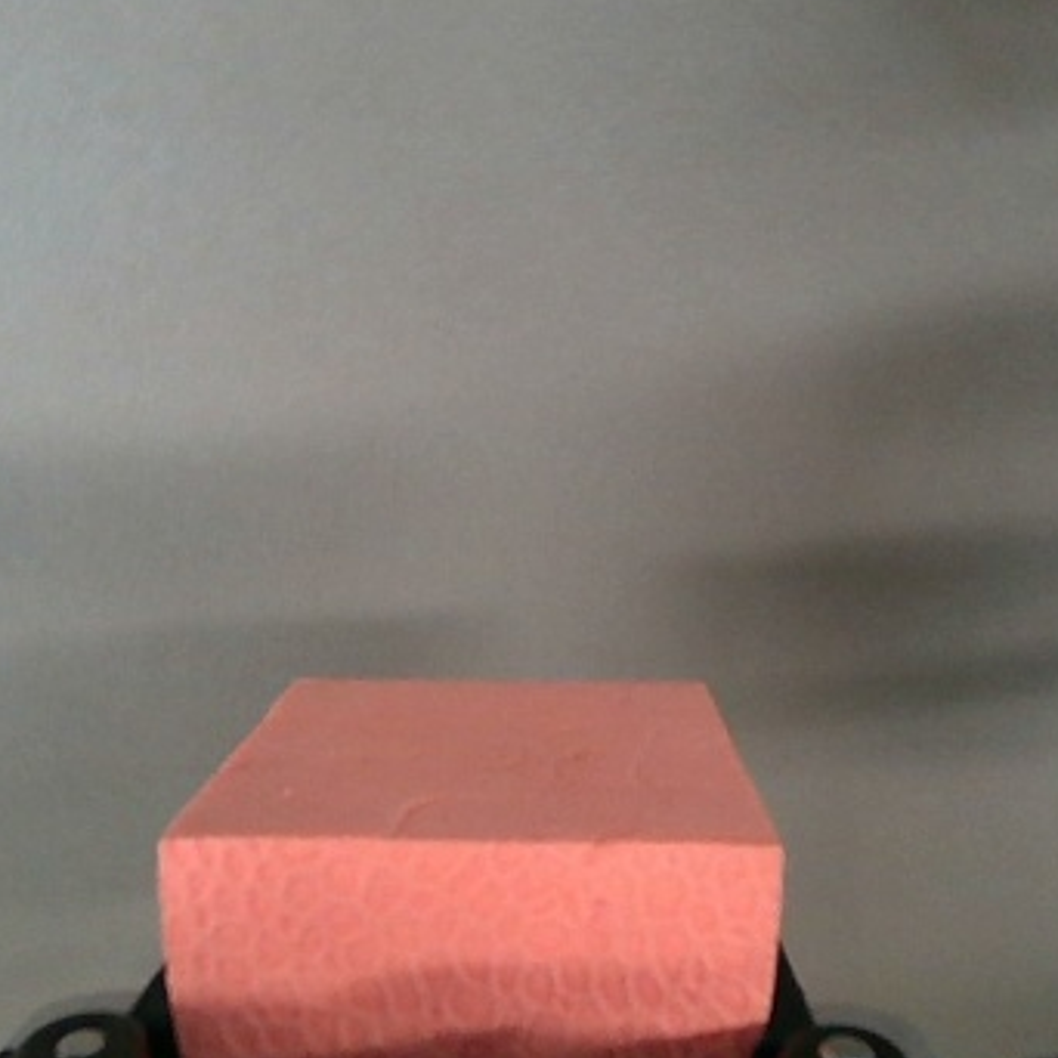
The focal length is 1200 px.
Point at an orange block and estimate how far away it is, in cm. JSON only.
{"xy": [471, 911], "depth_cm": 11.3}
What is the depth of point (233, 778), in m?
0.128
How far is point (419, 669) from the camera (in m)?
0.313
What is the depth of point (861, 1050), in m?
0.114
